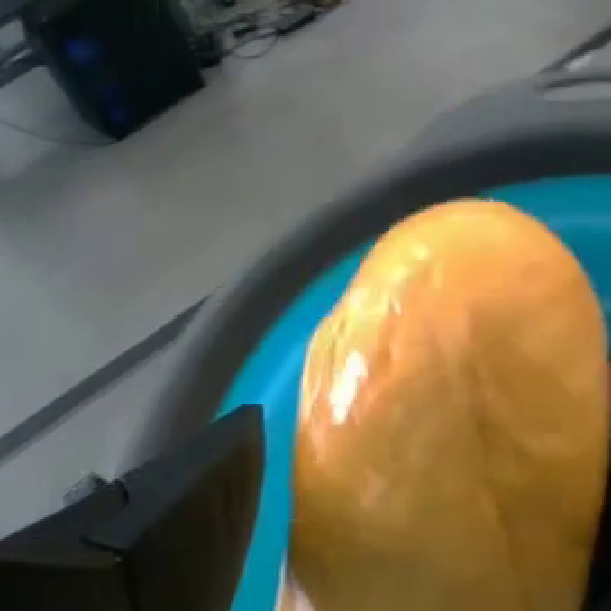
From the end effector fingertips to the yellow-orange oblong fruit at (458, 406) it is 3 centimetres.
